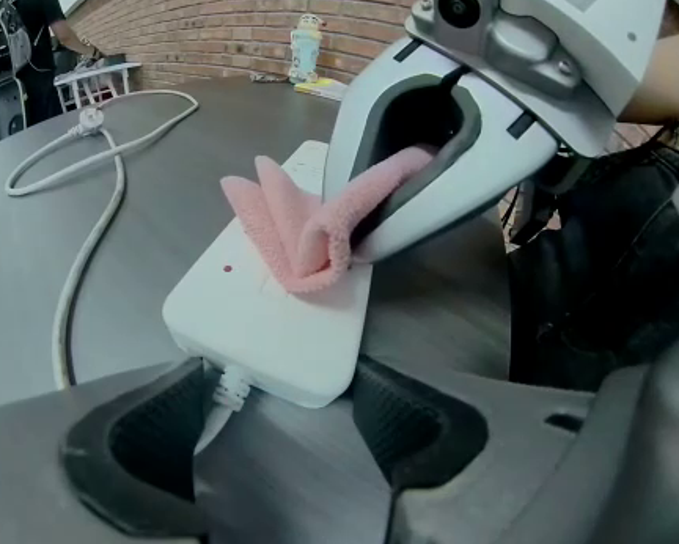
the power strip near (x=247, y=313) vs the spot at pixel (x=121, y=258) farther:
The spot at pixel (x=121, y=258)
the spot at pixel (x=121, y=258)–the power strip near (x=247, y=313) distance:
108 mm
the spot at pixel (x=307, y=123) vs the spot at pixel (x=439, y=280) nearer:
The spot at pixel (x=439, y=280)
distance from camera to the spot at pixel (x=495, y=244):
243 mm
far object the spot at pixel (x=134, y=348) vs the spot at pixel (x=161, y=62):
The spot at pixel (x=161, y=62)
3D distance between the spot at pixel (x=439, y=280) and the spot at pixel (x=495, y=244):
115 mm
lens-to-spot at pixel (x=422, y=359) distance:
137 mm
